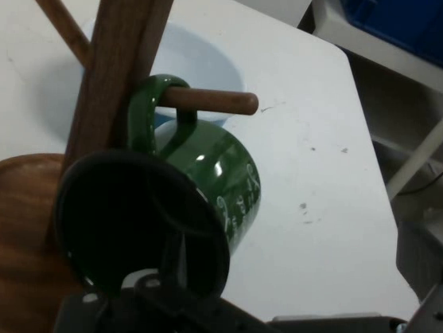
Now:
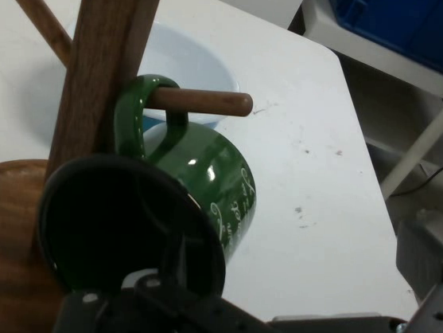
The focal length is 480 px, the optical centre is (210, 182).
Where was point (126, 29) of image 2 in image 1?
[141, 31]
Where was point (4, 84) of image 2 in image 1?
[20, 79]
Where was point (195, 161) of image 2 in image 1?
[203, 157]
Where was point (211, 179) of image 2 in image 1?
[218, 174]
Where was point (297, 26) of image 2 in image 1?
[306, 24]
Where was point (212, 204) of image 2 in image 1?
[219, 198]
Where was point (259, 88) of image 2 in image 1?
[267, 87]
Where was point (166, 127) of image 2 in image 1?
[176, 124]
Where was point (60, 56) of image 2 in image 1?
[78, 56]
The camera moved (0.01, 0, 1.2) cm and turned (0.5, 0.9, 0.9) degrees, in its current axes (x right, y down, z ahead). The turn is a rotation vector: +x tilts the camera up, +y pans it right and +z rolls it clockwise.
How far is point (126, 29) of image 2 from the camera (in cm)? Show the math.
Same point in image 1: (141, 31)
Lens distortion: small
With the camera's turn undone = (141, 31) rotated by (-0.5, -0.9, -0.9) degrees = (131, 36)
Parallax in y = 36 - 29 = 7 px, too small to triangulate
Estimated depth ≈ 21.1 cm
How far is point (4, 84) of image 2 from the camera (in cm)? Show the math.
Same point in image 1: (20, 79)
Lens distortion: small
With the camera's turn undone = (20, 79) rotated by (-0.5, -0.9, -0.9) degrees = (10, 86)
Parallax in x = 10 - 4 = 6 px, too small to triangulate
Estimated depth ≈ 41.3 cm
